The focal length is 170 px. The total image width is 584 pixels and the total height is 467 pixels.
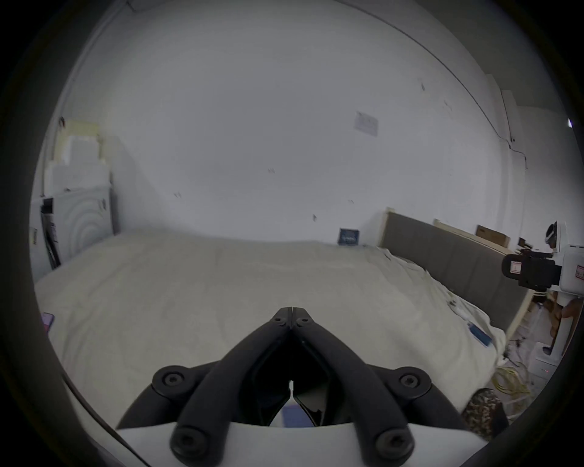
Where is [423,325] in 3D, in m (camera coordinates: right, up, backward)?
(0.471, -0.331, -0.443)

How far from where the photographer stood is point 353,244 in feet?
4.262

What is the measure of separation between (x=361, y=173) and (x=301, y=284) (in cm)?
97.5

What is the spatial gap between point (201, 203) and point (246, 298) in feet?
2.661

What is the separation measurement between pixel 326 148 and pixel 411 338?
117.3 cm

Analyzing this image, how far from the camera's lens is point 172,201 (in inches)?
39.66

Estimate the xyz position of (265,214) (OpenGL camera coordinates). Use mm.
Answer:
(-187, 133, -1158)

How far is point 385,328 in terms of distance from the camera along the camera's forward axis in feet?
1.481

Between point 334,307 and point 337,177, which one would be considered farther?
point 337,177

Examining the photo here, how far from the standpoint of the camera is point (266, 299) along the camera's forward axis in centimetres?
55.3

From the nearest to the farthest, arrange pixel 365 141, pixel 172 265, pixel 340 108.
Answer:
pixel 172 265, pixel 340 108, pixel 365 141

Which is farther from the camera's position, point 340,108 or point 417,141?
point 417,141

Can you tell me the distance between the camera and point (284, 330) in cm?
8.1

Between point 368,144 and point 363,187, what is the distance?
0.344m

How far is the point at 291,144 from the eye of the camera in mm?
1053

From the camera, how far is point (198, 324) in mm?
383

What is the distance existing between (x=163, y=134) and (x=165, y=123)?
79 millimetres

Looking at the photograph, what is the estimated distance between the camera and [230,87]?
84.3cm

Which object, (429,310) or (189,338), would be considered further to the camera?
(429,310)

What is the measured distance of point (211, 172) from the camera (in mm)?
1010

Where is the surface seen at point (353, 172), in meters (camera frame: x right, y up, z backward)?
(0.452, 0.460, -1.181)

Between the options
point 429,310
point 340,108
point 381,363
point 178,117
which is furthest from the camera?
point 340,108

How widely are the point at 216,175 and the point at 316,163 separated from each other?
680 mm
